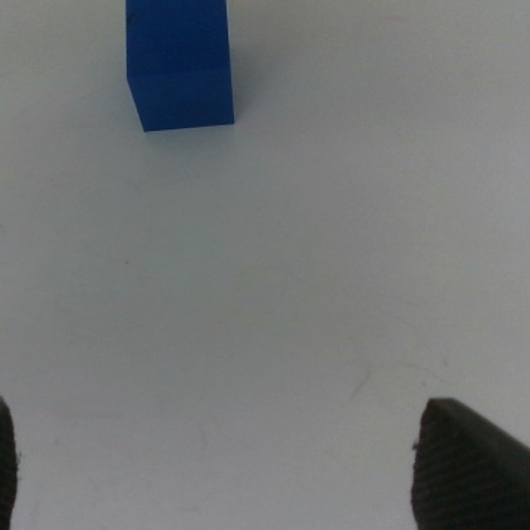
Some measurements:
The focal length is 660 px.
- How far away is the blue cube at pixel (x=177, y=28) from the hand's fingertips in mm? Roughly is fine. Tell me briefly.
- The gap is 252 millimetres.
